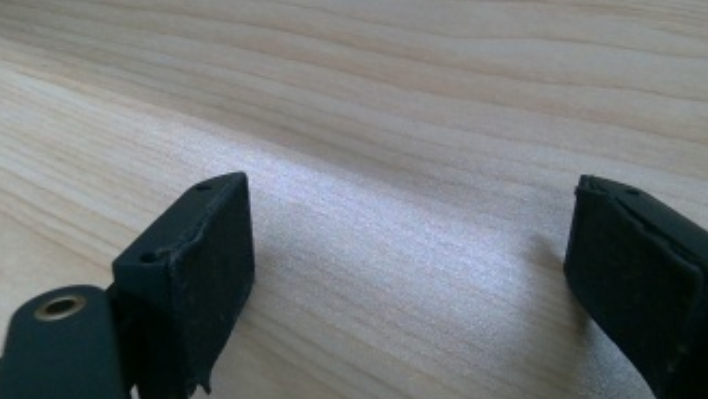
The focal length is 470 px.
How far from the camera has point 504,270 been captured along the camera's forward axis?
104 millimetres

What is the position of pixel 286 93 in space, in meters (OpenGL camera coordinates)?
(-0.018, 0.029, -0.129)

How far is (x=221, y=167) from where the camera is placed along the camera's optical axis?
0.389 ft

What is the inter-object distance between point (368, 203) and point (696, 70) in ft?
0.339

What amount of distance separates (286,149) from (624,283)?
0.081m

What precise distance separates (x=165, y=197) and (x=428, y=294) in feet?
0.218

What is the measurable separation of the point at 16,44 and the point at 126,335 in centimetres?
12.2

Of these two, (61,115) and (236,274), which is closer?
(236,274)

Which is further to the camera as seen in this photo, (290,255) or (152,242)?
(290,255)

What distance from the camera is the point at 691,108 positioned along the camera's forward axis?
12.3 centimetres

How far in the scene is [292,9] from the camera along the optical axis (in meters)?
0.143

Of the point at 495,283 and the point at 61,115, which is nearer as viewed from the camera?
the point at 495,283

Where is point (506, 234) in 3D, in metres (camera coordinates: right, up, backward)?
(0.035, -0.008, -0.108)

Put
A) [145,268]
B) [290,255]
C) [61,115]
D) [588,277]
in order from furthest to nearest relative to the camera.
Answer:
[61,115], [290,255], [588,277], [145,268]

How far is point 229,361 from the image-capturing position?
97 millimetres

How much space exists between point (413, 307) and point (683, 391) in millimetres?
50

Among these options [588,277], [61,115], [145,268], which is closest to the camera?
[145,268]

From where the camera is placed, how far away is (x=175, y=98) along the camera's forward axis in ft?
0.422

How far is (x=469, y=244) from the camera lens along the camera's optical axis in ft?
0.351

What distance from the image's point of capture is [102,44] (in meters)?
0.139

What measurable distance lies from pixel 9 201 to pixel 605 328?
133mm

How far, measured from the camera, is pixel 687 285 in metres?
0.060

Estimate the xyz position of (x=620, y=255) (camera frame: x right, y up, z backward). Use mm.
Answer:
(43, -9, -74)
